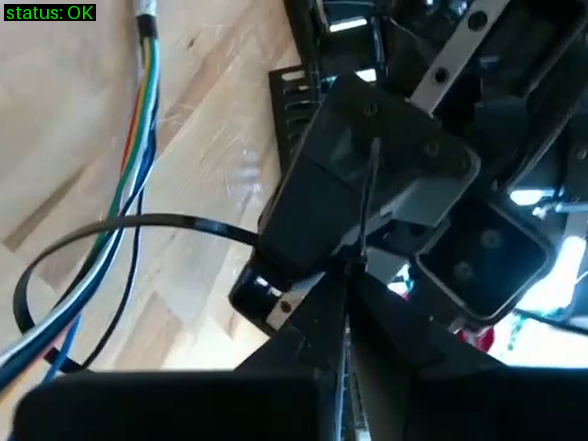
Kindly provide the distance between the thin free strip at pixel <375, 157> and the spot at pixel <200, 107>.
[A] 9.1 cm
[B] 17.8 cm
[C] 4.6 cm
B
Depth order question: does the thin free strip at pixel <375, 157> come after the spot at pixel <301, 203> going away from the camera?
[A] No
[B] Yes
B
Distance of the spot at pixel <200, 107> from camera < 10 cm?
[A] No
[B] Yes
A
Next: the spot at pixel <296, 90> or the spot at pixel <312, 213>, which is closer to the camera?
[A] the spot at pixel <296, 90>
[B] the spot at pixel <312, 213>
B
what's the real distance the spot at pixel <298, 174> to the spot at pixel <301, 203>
1.1 cm
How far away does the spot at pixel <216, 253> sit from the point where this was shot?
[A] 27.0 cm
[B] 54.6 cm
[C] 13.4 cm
A
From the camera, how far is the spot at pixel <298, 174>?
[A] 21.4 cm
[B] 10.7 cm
B
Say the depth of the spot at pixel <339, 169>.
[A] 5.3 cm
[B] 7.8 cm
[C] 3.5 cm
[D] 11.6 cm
D
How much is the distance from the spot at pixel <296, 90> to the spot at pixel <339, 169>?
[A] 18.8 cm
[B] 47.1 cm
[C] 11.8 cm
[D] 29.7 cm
D
